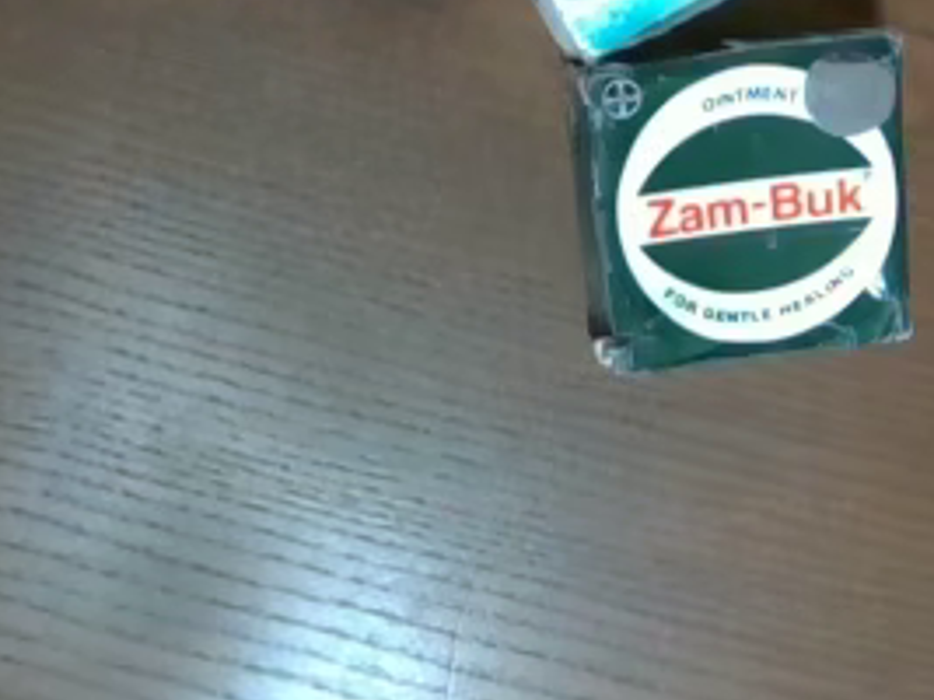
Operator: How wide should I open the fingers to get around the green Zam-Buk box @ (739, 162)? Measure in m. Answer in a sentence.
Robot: Width-wise, the green Zam-Buk box @ (739, 162) comes in at 0.063m.
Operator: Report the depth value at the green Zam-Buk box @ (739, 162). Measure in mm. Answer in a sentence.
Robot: Relative to the camera, the green Zam-Buk box @ (739, 162) sits at a depth of 223mm.
